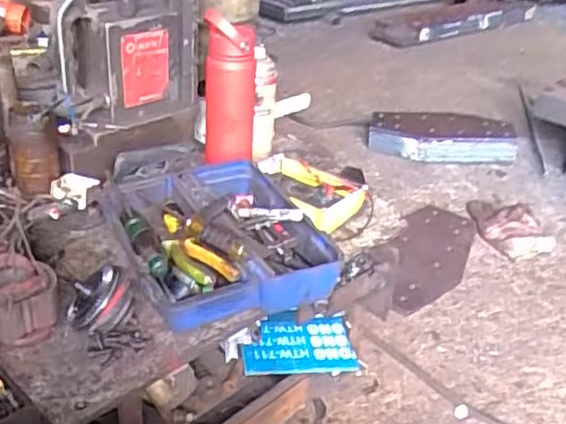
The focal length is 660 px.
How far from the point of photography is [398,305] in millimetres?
1318

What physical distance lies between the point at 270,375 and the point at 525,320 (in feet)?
1.95

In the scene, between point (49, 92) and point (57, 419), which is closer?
point (57, 419)

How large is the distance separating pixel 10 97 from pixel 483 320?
954 mm

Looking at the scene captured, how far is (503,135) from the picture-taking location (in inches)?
77.30

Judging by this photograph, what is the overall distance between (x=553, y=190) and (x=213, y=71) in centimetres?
121.6

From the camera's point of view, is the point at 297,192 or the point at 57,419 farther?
the point at 297,192

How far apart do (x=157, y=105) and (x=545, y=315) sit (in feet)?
2.88

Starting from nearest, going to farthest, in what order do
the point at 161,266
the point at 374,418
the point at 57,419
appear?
the point at 57,419
the point at 161,266
the point at 374,418

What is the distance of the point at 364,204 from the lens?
1.04 meters

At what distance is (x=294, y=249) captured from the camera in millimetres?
879

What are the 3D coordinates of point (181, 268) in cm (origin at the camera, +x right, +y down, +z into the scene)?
(-11.9, 6.6, 78.0)

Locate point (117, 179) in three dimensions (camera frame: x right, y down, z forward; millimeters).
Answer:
(-232, -45, 924)

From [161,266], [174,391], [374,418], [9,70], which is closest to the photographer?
[161,266]

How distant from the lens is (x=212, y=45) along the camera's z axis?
99.9 cm

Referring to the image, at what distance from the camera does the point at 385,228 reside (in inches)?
40.40

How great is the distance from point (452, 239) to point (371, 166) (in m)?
0.43

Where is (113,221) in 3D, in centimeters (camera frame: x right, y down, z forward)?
(-23.6, 1.3, 92.1)

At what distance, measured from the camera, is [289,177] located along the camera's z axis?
3.483 feet

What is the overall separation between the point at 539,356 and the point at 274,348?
0.54 metres

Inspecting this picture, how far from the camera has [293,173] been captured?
3.531 ft

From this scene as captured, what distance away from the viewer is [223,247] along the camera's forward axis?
30.99 inches

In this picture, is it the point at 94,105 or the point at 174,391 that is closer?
the point at 174,391
